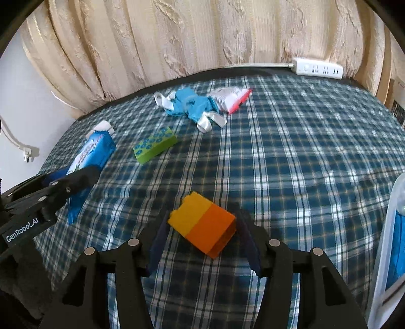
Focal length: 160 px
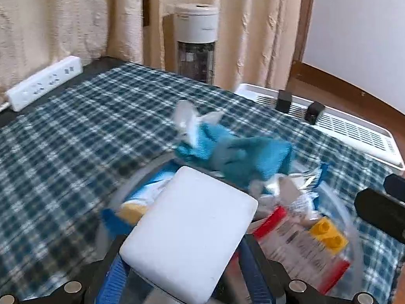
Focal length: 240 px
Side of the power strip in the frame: left.
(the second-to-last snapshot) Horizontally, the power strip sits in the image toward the right.
